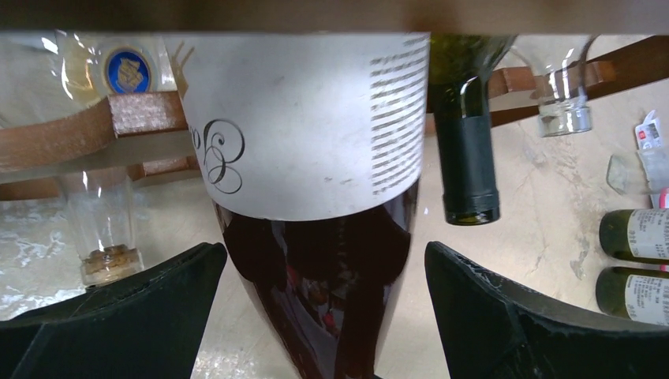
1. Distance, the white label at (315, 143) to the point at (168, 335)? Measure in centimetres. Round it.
7 centimetres
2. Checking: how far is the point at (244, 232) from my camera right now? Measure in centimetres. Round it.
The camera is 11 centimetres from the point at (244, 232).
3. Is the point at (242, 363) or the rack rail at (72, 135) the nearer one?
The rack rail at (72, 135) is the nearer one.
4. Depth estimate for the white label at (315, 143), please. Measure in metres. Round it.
Maybe 0.09 metres.
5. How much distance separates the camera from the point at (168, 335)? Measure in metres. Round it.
It's about 0.10 metres away.
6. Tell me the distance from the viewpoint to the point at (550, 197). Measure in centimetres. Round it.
Depth: 44 centimetres.
